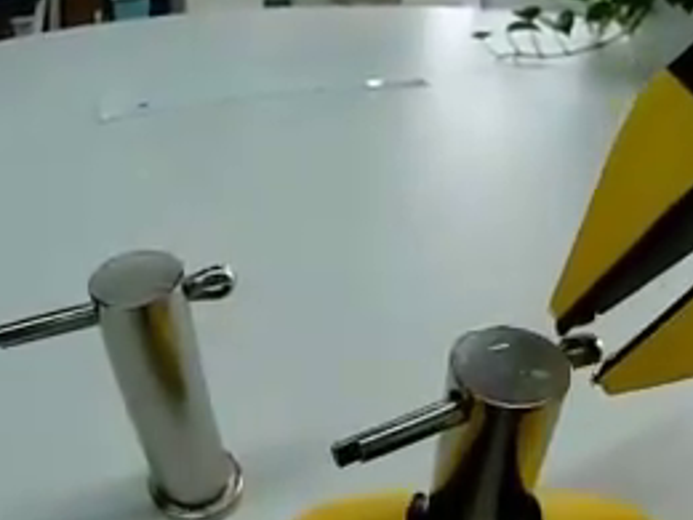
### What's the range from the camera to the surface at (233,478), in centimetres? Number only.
13.5

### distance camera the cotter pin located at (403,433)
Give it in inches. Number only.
3.2

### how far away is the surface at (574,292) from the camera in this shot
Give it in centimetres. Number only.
9.2

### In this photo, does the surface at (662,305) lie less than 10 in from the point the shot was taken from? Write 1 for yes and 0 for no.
1

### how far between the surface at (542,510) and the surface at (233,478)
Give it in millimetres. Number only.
79

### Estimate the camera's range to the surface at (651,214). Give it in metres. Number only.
0.081

